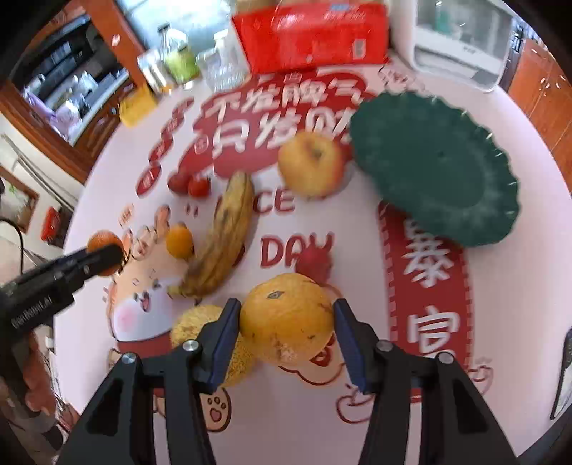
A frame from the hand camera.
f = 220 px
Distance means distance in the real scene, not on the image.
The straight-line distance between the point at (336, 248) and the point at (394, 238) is 2.3 inches.
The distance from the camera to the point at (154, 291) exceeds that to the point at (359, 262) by 1.2 inches.
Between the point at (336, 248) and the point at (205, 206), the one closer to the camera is the point at (336, 248).
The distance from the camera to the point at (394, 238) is 7.6 inches.
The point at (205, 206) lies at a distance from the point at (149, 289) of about 4.9 inches.
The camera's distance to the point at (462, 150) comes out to 7.7 inches.
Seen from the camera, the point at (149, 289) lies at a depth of 8.8 inches.
